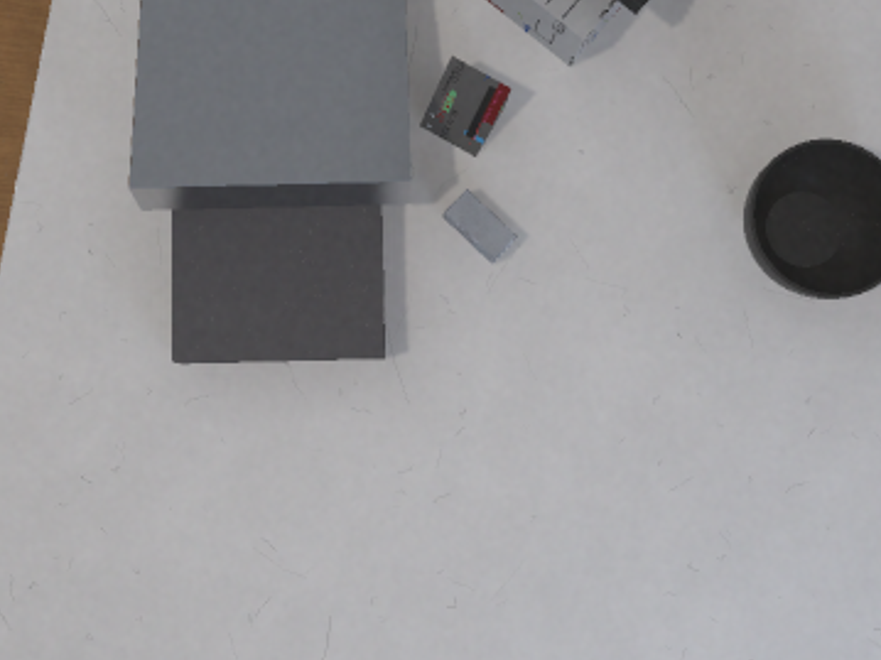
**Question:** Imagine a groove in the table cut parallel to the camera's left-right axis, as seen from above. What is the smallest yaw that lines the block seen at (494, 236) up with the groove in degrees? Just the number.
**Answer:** 44

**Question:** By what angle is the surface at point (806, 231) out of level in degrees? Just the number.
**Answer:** 0

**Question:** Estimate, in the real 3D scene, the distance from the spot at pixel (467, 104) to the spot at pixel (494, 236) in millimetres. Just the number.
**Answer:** 90

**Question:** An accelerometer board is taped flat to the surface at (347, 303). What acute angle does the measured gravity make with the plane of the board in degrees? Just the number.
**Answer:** 90

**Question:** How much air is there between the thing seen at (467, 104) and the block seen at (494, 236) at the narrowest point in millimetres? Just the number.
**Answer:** 27

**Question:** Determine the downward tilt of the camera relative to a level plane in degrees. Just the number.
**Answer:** 86

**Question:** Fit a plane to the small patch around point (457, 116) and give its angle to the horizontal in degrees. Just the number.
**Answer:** 50

